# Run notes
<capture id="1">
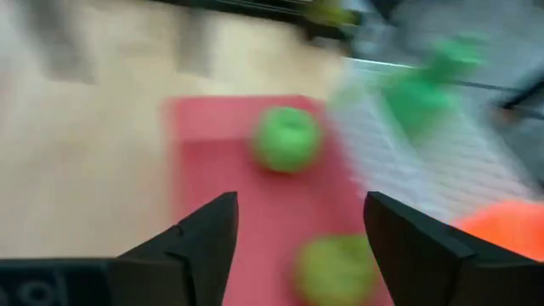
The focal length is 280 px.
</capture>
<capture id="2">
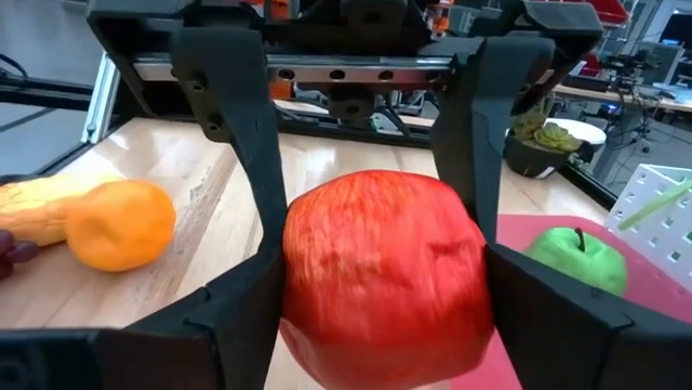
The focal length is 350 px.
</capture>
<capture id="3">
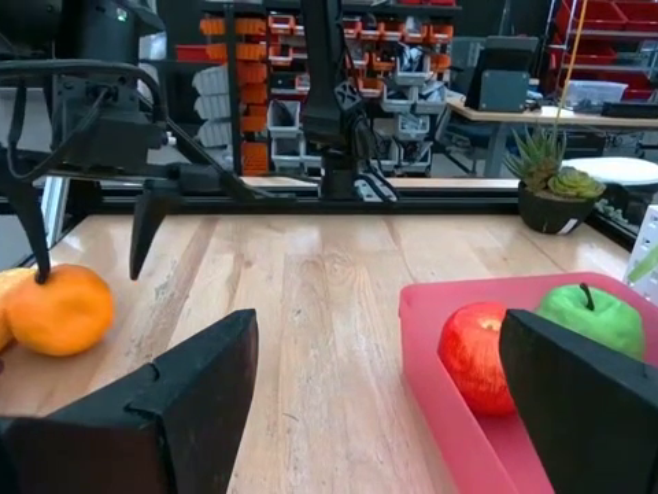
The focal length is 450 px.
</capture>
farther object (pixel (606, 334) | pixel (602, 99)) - pixel (602, 99)
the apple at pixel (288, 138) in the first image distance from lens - 30.0 centimetres
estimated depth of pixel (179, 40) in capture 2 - 10.6 centimetres
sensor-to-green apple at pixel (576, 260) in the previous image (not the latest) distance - 26.6 centimetres
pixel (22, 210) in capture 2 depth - 26.5 centimetres
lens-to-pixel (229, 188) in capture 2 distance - 42.2 centimetres
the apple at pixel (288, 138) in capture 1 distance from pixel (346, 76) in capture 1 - 11.4 centimetres
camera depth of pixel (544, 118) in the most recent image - 200.2 centimetres
